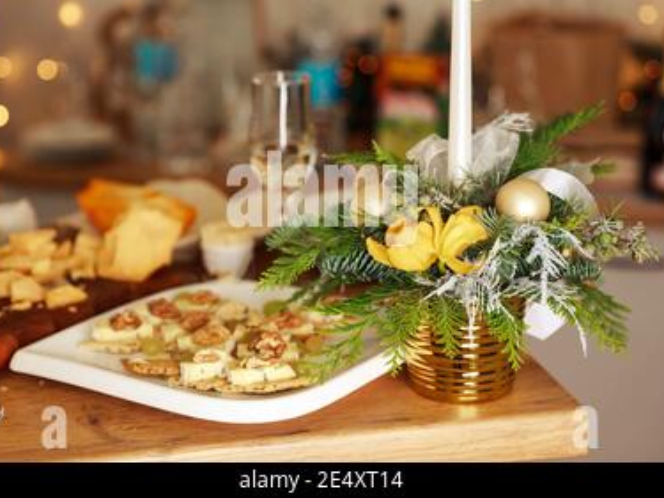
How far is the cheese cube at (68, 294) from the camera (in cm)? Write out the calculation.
Edges: (44, 301), (84, 290)
True span ~ 4.1 cm
Span in the image = sqrt((84 - 44)**2 + (301 - 290)**2) = 41 px
Focal length ~ 1220 px
Depth = focal length * true span / span in the image = 1220 * 4.1 / 41 = 122.0 cm
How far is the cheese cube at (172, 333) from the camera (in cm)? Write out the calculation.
Edges: (160, 332), (185, 332)
True span ~ 2.4 cm
Span in the image = 185 - 160 = 25 px
Depth = focal length * true span / span in the image = 1220 * 2.4 / 25 = 117.1 cm
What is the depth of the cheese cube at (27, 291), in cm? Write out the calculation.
Edges: (9, 290), (44, 290)
True span ~ 3.5 cm
Span in the image = 44 - 9 = 35 px
Depth = focal length * true span / span in the image = 1220 * 3.5 / 35 = 122.0 cm
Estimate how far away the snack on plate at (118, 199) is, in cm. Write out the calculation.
Edges: (76, 201), (196, 219)
True span ~ 13.7 cm
Span in the image = sqrt((196 - 76)**2 + (219 - 201)**2) = 121 px
Depth = focal length * true span / span in the image = 1220 * 13.7 / 121 = 138.1 cm
